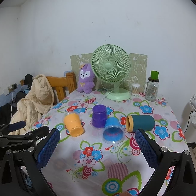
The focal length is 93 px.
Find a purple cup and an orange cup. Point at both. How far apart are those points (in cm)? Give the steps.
Purple cup: at (99, 115), depth ≈ 33.5 cm
Orange cup: at (73, 124), depth ≈ 31.6 cm
Difference across the image ≈ 9.5 cm
Depth difference = 33.5 − 31.6 = 1.9 cm
Total distance = √(difference across the image² + depth difference²) = √(9.5² + 1.9²) = 9.7 cm
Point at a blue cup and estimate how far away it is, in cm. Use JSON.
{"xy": [112, 130], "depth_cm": 33.9}
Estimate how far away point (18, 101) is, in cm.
78.9
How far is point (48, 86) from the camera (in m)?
0.814
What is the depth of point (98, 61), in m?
0.452
